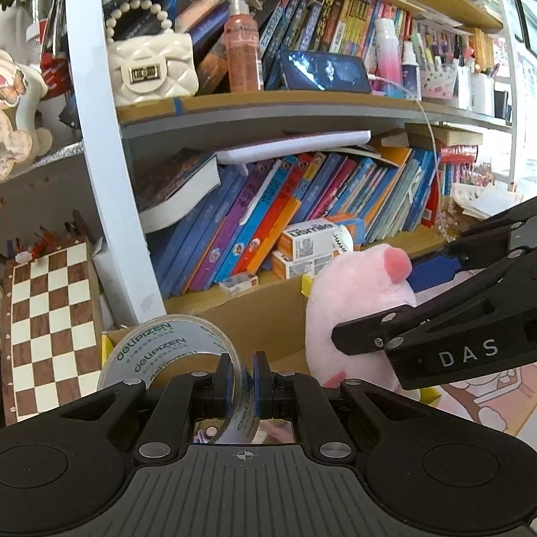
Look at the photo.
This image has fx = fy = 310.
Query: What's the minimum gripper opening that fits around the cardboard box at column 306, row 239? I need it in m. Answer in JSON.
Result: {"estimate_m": 0.058}
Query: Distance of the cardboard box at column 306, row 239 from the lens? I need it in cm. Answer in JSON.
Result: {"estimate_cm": 45.1}
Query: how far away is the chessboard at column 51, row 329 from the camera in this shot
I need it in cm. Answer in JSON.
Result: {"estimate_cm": 31.8}
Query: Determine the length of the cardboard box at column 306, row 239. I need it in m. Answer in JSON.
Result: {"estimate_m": 0.090}
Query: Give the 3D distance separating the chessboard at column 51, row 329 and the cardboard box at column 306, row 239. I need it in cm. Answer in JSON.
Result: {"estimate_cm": 37.2}
